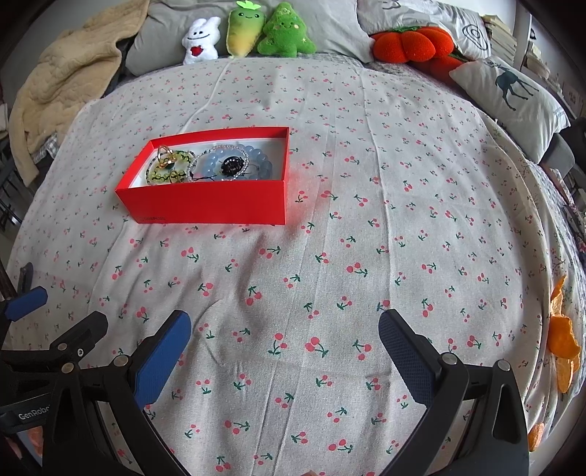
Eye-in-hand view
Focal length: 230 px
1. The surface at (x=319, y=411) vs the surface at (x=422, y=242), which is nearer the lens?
Closer: the surface at (x=319, y=411)
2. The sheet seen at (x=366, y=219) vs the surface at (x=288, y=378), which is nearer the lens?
Closer: the surface at (x=288, y=378)
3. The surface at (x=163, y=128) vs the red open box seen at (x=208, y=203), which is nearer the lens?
Closer: the red open box seen at (x=208, y=203)
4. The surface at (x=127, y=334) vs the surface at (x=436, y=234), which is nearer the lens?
Closer: the surface at (x=127, y=334)
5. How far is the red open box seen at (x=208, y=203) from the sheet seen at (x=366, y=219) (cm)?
~15.5 cm
